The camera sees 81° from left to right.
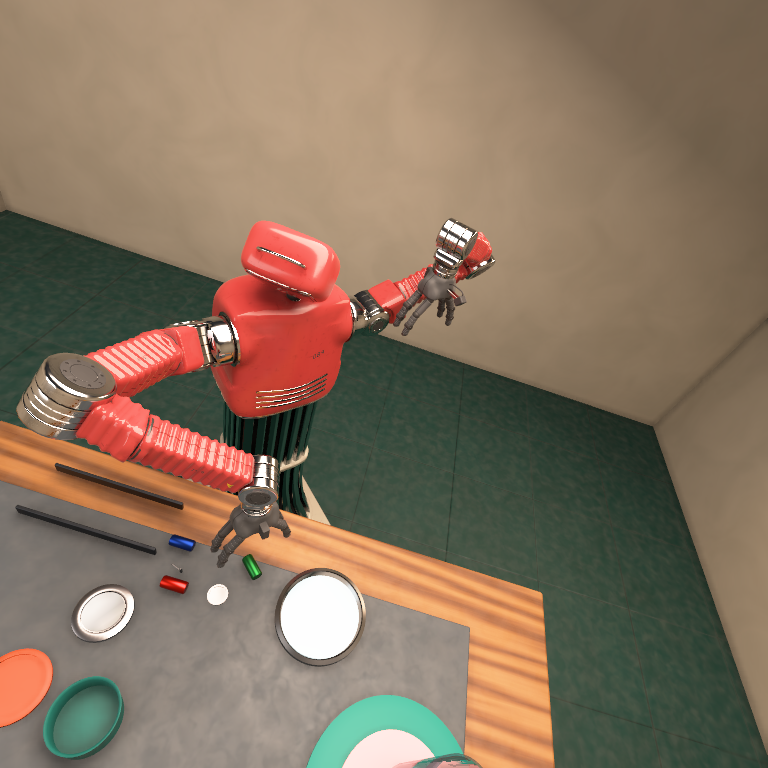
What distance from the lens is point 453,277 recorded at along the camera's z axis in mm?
1056

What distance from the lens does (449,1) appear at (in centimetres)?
187.5

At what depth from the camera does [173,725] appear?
833 millimetres

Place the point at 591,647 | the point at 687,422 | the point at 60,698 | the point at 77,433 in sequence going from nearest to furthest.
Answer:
the point at 77,433 < the point at 60,698 < the point at 591,647 < the point at 687,422

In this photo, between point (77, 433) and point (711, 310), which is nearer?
point (77, 433)

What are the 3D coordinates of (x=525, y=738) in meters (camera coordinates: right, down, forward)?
(0.307, 0.769, 0.977)

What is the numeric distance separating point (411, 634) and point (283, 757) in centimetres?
34.6

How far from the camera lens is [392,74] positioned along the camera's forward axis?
207.9 centimetres

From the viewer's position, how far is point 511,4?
1844 mm

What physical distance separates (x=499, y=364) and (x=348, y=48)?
1.952m

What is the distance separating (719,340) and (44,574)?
3224mm

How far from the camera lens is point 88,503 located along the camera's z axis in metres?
1.085

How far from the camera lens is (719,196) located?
2.152 meters

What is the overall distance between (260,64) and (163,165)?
32.93 inches

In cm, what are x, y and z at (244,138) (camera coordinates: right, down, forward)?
(-74.0, -130.2, 239.0)

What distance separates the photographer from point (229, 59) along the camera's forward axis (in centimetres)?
216.3

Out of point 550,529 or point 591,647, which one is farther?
point 550,529

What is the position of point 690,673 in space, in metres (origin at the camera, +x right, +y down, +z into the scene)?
(1.331, 1.257, 1.957)

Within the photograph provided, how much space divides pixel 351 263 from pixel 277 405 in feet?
5.728

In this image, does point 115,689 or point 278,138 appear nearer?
point 115,689

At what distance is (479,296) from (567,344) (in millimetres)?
650

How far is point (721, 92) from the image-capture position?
1901mm

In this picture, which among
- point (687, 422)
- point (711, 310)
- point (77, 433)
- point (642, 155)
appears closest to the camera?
point (77, 433)
